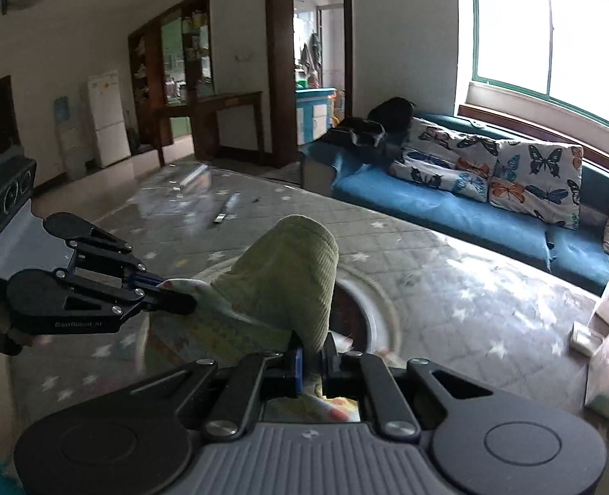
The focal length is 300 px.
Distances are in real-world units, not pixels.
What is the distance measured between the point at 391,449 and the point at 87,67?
536.8 centimetres

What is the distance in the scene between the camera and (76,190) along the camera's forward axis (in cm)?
316.5

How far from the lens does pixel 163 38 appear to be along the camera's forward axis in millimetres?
3445

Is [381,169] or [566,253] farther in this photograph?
[381,169]

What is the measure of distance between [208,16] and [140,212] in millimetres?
3171

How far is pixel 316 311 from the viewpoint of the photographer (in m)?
0.120

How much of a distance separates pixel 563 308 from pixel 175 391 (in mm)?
530

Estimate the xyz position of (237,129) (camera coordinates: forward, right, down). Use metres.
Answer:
(2.985, -0.706, -1.241)

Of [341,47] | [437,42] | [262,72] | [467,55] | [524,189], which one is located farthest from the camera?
[341,47]

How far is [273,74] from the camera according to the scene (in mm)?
2450

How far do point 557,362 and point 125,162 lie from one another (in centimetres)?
487.0

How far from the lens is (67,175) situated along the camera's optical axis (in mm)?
3626

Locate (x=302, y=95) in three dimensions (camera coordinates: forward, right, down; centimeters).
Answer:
(308.9, -3.3, -169.0)

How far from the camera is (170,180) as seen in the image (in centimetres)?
61.0

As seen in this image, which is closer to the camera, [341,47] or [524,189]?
[524,189]

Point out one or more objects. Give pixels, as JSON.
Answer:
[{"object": "garment", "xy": [286, 278]}]

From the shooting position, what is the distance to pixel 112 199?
8.862ft

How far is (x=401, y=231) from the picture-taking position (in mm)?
541
